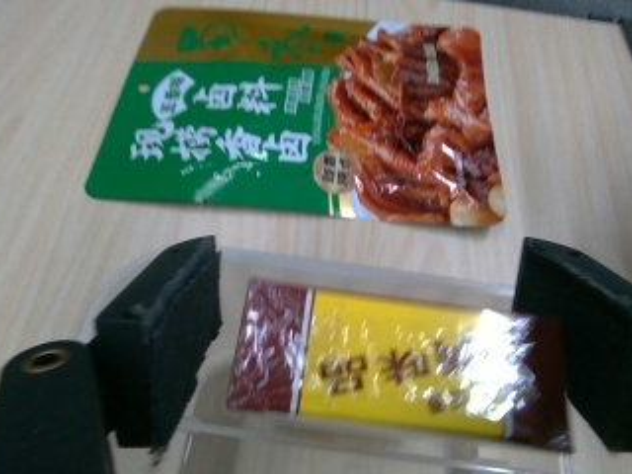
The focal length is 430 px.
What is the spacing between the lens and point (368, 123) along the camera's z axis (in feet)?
0.823

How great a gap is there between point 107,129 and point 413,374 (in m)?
0.239

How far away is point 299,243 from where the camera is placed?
0.222 m

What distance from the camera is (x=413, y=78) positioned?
10.65 inches

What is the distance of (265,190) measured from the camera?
229mm

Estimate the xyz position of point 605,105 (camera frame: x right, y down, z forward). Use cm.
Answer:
(19.4, -8.8, 27.9)

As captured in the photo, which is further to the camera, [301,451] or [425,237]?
[425,237]

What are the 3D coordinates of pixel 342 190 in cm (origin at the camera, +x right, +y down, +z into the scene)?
(1.5, -2.5, 23.2)

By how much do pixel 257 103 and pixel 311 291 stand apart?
0.200m

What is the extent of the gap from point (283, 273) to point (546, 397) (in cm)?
15.8

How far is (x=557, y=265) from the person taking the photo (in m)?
0.082

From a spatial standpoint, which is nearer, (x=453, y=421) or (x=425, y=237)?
(x=453, y=421)

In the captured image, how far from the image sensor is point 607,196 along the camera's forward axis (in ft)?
0.804

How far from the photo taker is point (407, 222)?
0.756 ft

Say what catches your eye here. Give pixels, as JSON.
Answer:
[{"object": "clear plastic container", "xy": [366, 271]}]

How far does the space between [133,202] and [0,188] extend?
7.1 cm

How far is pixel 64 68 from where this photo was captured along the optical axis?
274 millimetres

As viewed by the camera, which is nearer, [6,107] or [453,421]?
[453,421]
